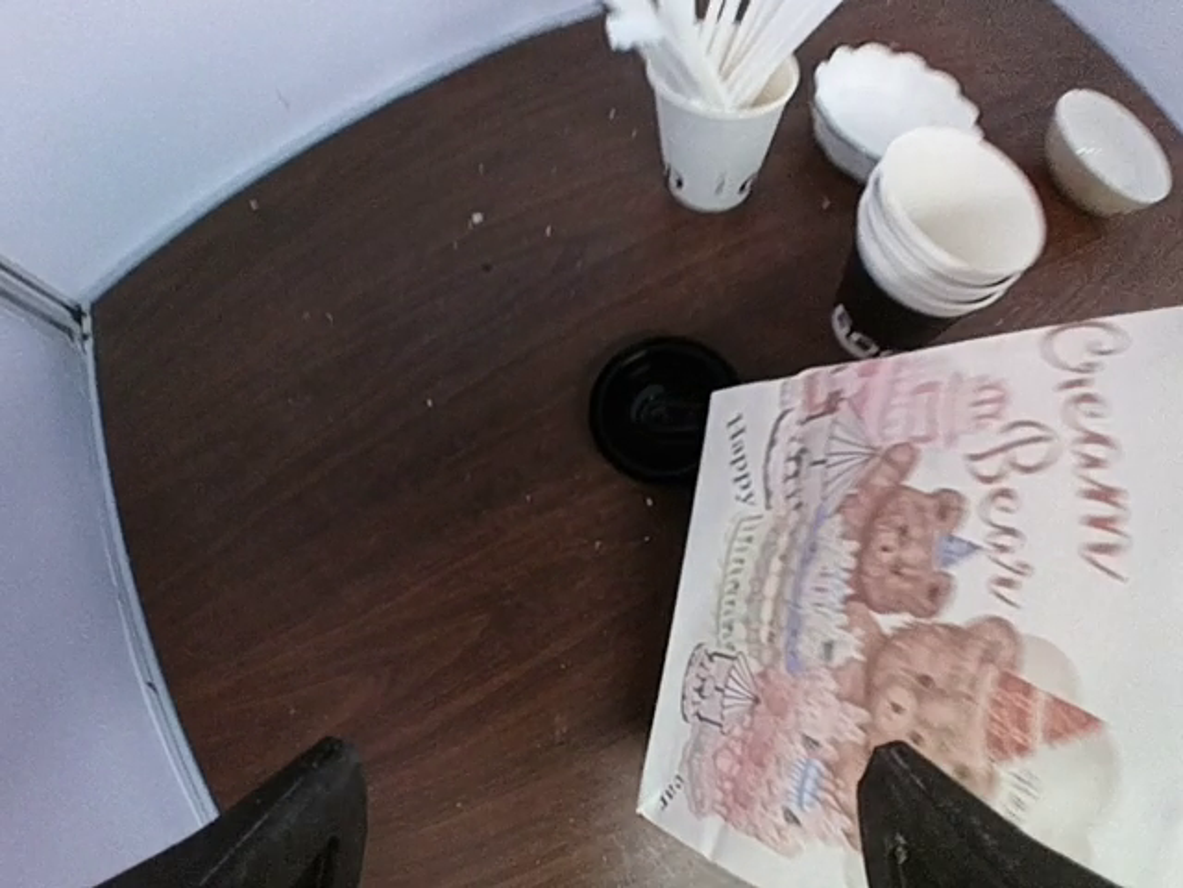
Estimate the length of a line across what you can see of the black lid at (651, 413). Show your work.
Real span: about 8.5 cm
Edge pixels: (626, 472), (685, 340)
Apparent span = sqrt((685 - 626)^2 + (472 - 340)^2) = 145 px
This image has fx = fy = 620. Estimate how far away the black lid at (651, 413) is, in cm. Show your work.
Depth = focal length * real span / apparent span = 620 * 8.5 / 145 = 36.3 cm
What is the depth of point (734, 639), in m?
0.242
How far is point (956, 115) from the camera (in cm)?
38.3
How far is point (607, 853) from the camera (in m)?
0.314
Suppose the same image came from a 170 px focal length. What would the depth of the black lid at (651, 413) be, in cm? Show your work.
Depth = focal length * real span / apparent span = 170 * 8.5 / 145 = 10.0 cm
